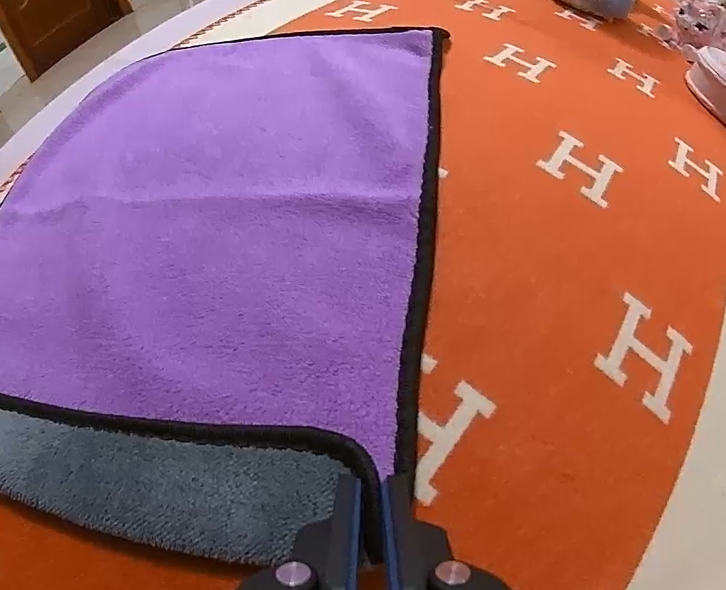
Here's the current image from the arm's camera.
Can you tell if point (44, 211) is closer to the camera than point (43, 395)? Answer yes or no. No.
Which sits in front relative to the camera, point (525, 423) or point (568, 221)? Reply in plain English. When point (525, 423) and point (568, 221) are compared by distance to the camera, the closer is point (525, 423).
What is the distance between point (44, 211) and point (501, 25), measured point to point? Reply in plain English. The distance of point (44, 211) from point (501, 25) is about 37.7 centimeters.
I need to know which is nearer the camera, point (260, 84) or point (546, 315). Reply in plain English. Of point (260, 84) and point (546, 315), the lower depth value goes to point (546, 315).
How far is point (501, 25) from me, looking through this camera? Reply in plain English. The estimated depth of point (501, 25) from the camera is 31.7 centimeters.
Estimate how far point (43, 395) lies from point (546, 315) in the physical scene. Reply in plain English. The distance separating point (546, 315) and point (43, 395) is roughly 22.6 centimeters.
